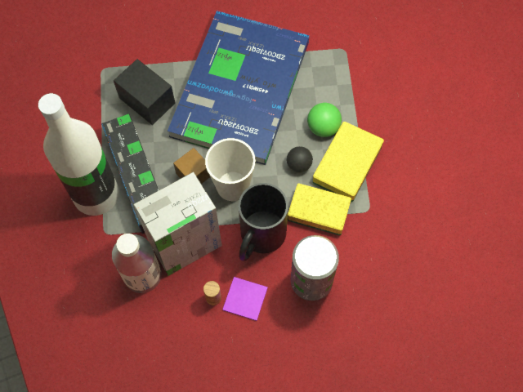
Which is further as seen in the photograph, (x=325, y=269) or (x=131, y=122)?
(x=131, y=122)

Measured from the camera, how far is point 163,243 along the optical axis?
1147mm

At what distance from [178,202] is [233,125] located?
24.9 cm

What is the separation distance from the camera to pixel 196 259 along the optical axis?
127.8 centimetres

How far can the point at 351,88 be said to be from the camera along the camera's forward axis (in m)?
1.40

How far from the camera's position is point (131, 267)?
1160 mm

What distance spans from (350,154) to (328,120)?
67 mm

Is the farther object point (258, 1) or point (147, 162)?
point (258, 1)

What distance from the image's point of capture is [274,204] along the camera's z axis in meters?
1.27

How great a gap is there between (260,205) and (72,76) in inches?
16.37

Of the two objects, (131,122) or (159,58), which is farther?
(159,58)

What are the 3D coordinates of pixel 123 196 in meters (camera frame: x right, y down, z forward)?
(-0.224, 0.001, 1.325)

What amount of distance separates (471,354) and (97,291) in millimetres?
579

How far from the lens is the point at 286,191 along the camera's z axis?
1.33 m

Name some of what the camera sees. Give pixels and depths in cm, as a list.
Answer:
- ball (299, 159): 130.3 cm
- block (192, 165): 129.9 cm

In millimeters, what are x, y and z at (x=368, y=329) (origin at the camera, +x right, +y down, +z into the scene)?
(163, 203, 1238)

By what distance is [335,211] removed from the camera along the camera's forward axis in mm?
1282

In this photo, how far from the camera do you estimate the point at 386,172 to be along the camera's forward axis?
133.8cm
